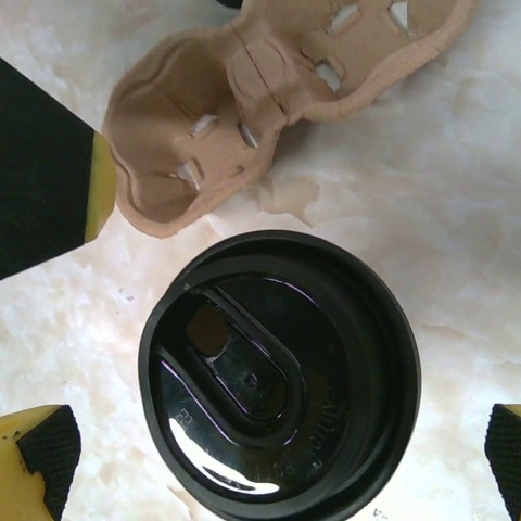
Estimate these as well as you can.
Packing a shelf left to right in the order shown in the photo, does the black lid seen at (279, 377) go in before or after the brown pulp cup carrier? after
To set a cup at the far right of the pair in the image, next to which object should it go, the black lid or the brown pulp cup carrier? the black lid
